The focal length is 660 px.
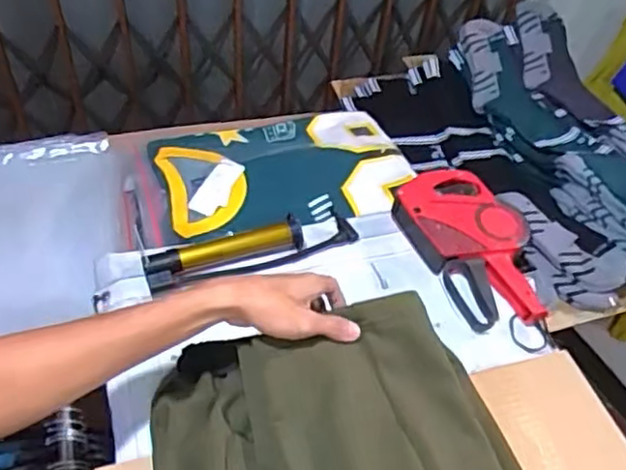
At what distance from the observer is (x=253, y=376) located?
0.618m

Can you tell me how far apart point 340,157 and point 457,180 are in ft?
0.686

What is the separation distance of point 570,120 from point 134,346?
2.854ft

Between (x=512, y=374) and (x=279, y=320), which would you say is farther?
(x=512, y=374)

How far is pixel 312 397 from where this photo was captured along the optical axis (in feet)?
1.991

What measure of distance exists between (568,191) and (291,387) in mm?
588

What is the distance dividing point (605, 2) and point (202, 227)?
4.454 feet

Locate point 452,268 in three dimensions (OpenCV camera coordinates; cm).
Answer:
(16.8, 4.0, 79.3)

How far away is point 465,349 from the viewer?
0.731 m

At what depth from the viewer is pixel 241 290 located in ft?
1.891

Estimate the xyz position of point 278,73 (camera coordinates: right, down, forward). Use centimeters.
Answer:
(-10.9, -50.6, 206.6)

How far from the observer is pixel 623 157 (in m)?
1.015

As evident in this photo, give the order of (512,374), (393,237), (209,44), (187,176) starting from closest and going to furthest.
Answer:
(512,374) → (393,237) → (187,176) → (209,44)

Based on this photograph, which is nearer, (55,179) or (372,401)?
(372,401)

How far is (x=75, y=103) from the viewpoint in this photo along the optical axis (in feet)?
6.120

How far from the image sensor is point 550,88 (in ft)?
3.859

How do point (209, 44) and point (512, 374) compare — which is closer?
point (512, 374)

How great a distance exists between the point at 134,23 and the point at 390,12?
77.5cm

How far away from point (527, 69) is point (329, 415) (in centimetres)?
82.4

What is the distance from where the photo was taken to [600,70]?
1513 millimetres

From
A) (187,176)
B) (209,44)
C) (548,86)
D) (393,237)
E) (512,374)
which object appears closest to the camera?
(512,374)

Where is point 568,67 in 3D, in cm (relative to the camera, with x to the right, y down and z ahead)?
(46.4, -30.5, 119.5)

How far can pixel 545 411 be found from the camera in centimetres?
67.8
